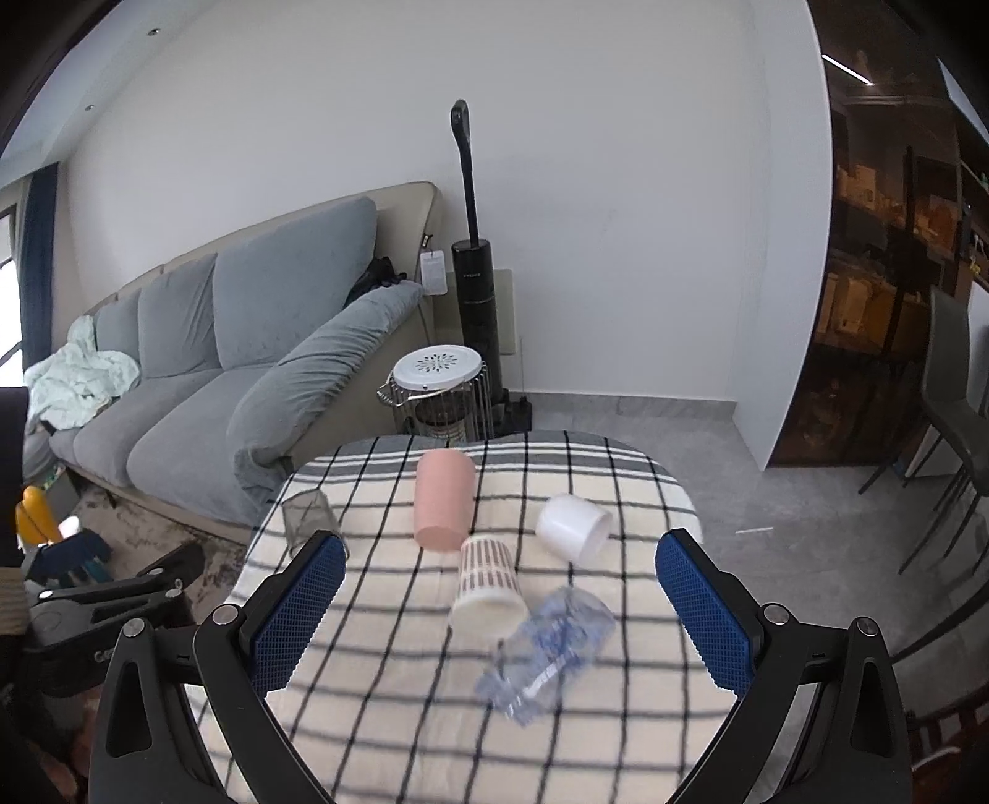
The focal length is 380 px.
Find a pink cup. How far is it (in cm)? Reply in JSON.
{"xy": [444, 473], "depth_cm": 43.1}
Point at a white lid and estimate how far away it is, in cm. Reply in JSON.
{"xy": [434, 367], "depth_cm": 73.0}
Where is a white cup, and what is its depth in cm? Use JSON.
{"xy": [572, 526], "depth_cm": 36.5}
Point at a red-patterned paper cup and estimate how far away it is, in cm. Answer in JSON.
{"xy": [489, 607], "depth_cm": 30.5}
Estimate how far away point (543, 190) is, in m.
1.04
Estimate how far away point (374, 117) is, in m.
0.93
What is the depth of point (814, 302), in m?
0.78
